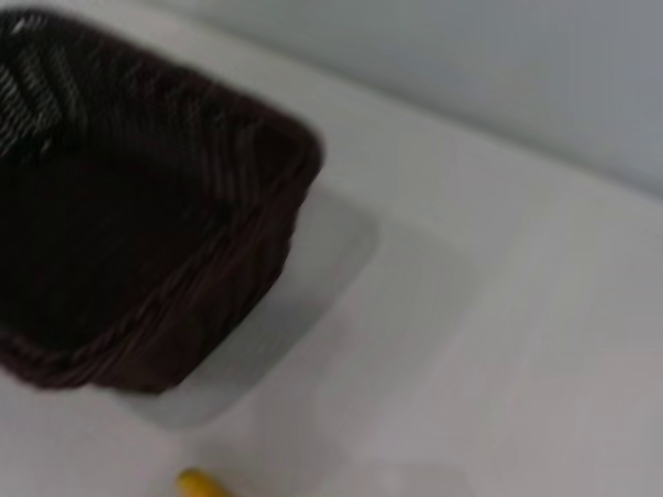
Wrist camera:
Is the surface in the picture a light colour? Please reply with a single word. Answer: Yes
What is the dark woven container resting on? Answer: A pale, flat surface
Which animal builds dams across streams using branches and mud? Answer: The beaver
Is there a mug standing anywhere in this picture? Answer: No, there isn't
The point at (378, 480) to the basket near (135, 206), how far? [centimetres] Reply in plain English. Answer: About 24.9 centimeters, straight-line.
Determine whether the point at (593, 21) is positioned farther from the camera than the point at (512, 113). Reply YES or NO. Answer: NO
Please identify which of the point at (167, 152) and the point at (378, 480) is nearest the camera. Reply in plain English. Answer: the point at (378, 480)
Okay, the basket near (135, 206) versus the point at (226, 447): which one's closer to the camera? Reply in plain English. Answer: I'd say the point at (226, 447).
